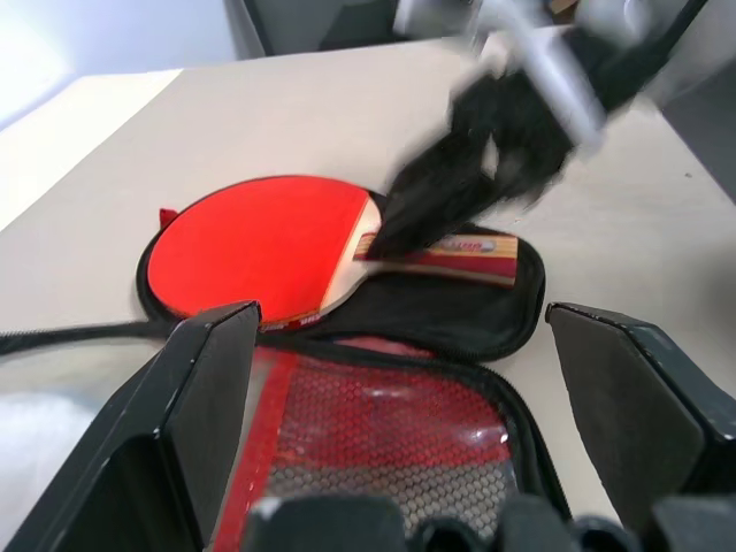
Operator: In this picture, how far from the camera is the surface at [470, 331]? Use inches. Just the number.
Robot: 9.5
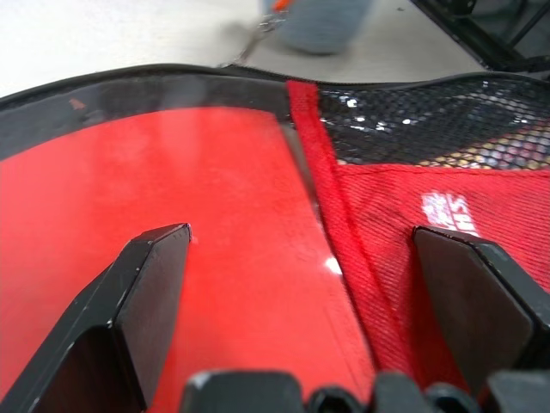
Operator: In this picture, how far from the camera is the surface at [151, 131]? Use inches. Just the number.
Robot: 5.1
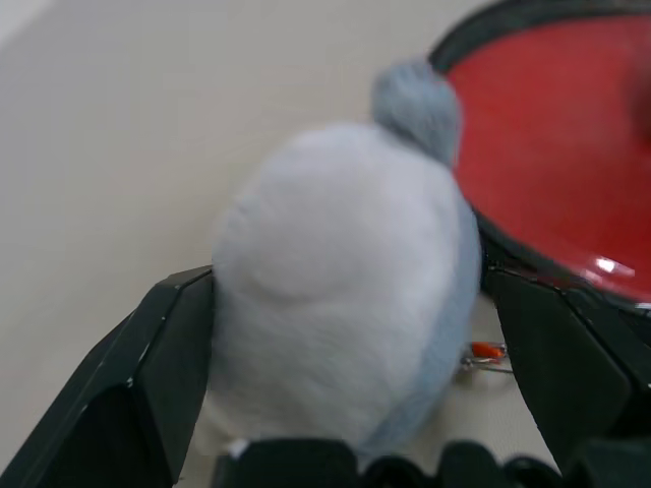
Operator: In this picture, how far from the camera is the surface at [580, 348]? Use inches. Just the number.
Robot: 2.6
